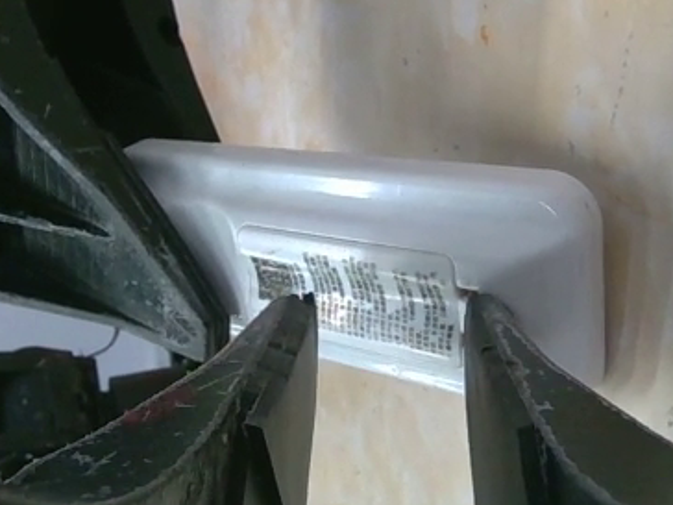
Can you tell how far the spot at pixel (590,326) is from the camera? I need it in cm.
approx. 14.6 cm
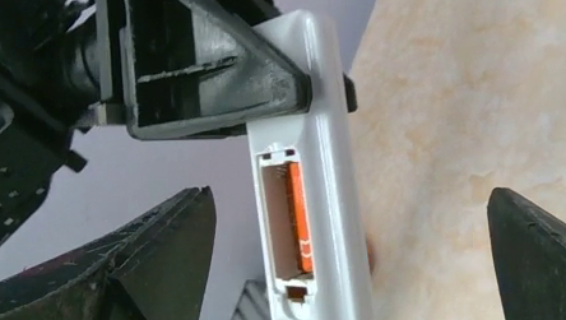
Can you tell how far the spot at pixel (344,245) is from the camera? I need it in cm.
approx. 20.6 cm
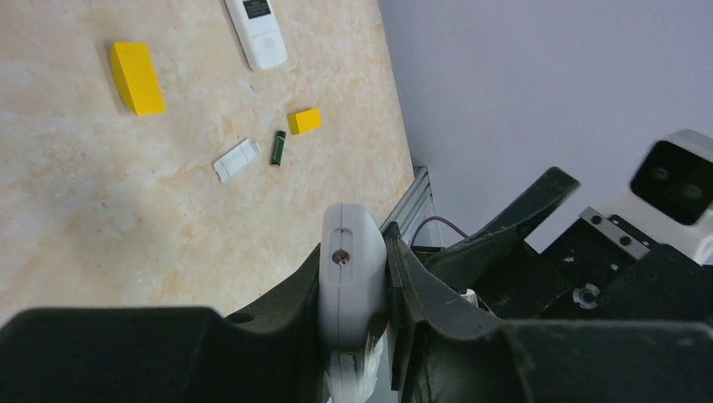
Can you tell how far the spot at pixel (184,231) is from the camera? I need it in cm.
approx. 32.8 cm
